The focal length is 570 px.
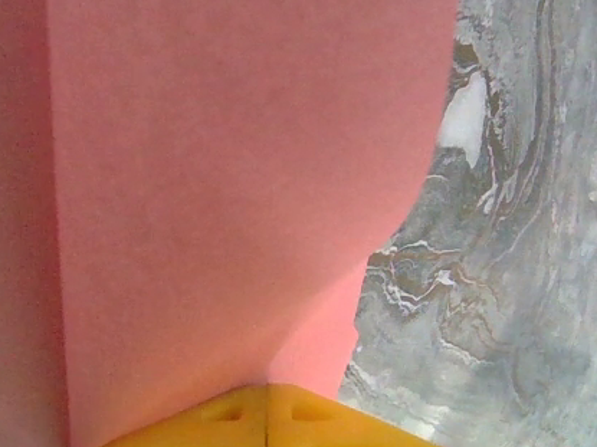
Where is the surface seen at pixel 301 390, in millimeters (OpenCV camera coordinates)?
(0, 25, 87)

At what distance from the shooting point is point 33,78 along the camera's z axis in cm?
5.2

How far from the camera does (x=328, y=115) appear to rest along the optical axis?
80 millimetres

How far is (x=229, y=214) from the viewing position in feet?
0.244

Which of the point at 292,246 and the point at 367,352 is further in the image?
the point at 367,352

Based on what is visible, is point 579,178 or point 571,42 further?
point 579,178

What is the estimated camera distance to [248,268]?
8.0 centimetres

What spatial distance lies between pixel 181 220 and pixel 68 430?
29mm

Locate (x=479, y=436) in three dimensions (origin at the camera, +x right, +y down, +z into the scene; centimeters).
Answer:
(6.0, 7.1, 19.4)

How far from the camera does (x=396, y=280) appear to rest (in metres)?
0.118

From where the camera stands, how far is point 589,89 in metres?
0.172

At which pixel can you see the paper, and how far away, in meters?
(217, 118), 0.068 meters

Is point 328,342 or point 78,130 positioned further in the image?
point 328,342

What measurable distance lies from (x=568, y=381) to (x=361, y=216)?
221mm

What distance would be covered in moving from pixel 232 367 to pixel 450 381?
9.1 cm

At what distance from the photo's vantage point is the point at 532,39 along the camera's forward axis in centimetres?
13.3

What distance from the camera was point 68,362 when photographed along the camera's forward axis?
0.215 ft

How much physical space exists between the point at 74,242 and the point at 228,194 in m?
0.020
